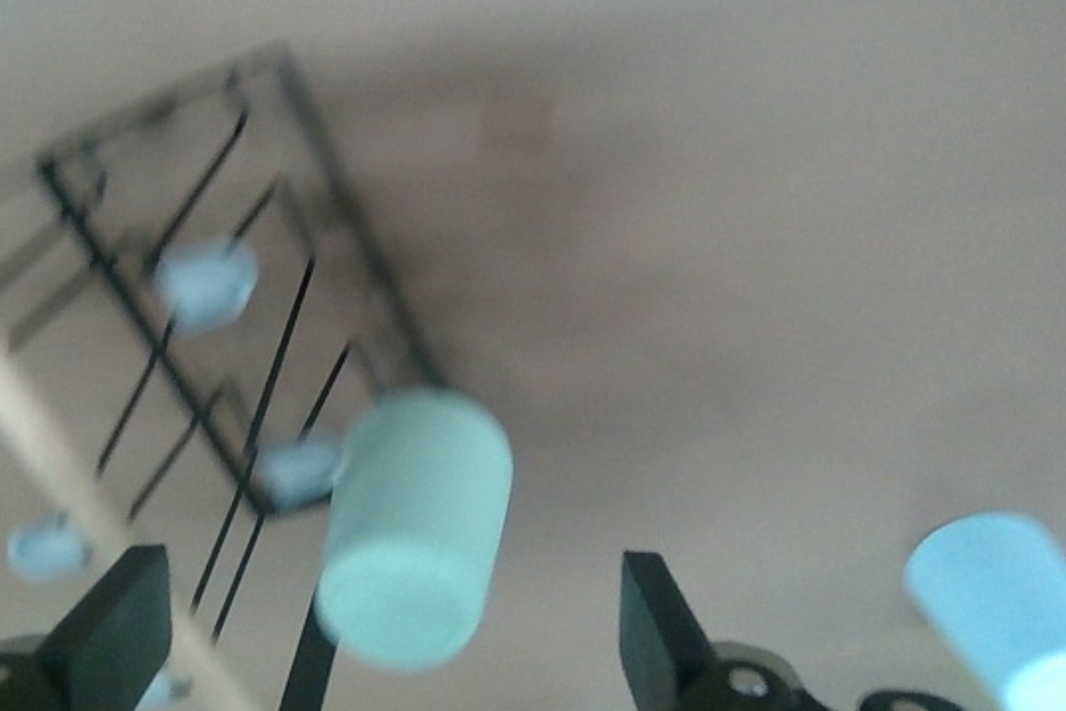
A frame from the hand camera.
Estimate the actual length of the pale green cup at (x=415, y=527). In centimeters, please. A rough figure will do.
11 centimeters.
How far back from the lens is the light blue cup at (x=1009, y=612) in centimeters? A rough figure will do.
37 centimeters.
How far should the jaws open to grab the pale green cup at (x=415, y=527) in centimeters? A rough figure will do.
6 centimeters.
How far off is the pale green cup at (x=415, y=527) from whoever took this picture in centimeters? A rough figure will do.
26 centimeters.
